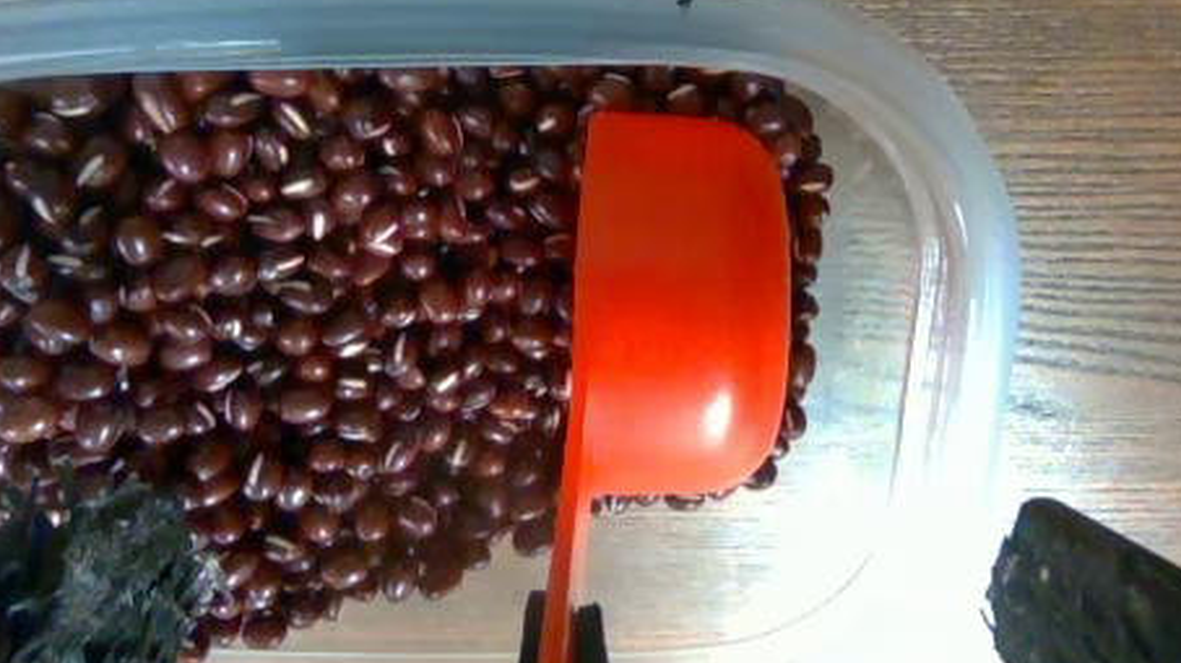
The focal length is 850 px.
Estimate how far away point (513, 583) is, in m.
0.221
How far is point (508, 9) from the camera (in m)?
0.093
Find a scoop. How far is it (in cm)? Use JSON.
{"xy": [680, 261], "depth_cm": 11.0}
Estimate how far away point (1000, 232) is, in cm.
9.9
